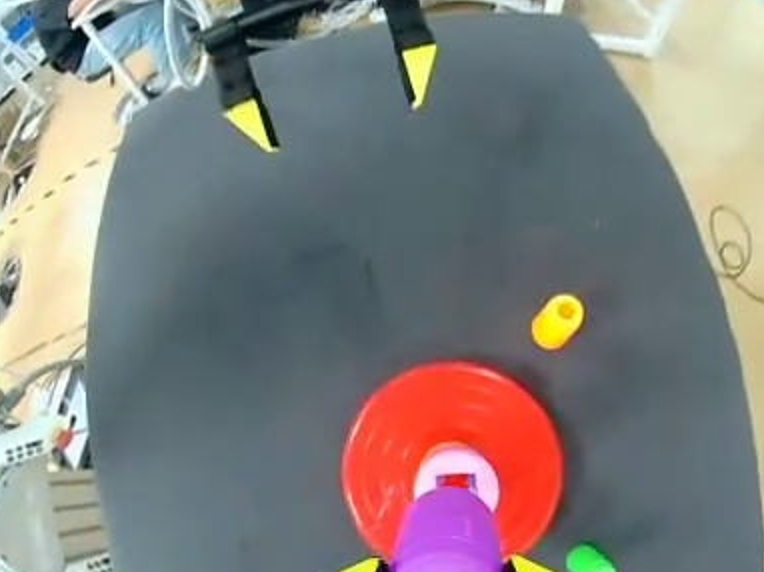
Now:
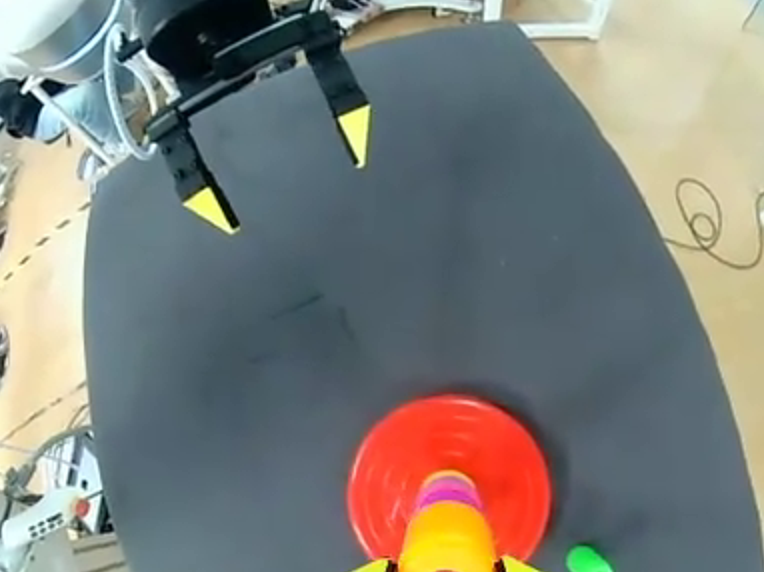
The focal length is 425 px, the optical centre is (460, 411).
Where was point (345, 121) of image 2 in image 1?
[409, 56]
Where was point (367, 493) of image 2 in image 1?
[365, 455]
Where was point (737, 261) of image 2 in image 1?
[760, 294]
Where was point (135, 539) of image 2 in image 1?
[113, 480]
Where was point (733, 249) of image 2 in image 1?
[758, 281]
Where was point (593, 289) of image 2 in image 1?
[630, 282]
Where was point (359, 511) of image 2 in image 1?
[353, 474]
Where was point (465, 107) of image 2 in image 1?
[523, 86]
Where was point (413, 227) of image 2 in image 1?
[455, 191]
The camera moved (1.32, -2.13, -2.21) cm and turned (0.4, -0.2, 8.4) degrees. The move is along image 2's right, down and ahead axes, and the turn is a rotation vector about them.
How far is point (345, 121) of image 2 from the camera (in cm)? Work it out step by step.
Same point in image 1: (409, 56)
Lens distortion: too large to triangulate
Depth: about 20.0 cm
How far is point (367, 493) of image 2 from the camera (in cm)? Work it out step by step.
Same point in image 1: (365, 455)
Lens distortion: small
With the camera's turn undone = (365, 455) rotated by (-0.4, 0.2, -8.4) degrees = (374, 471)
Disparity in y = 471 - 493 = -22 px
Pixels from centre = 471 - 411 = 60 px
Depth = (focal length * move down - pixels from centre * move ahead) / disparity = (425 * (-2.13) - 60 * (-2.21)) / (-22) = (-905.25 - (-132.6)) / (-22) = -772.65 / (-22) = 35.1 cm
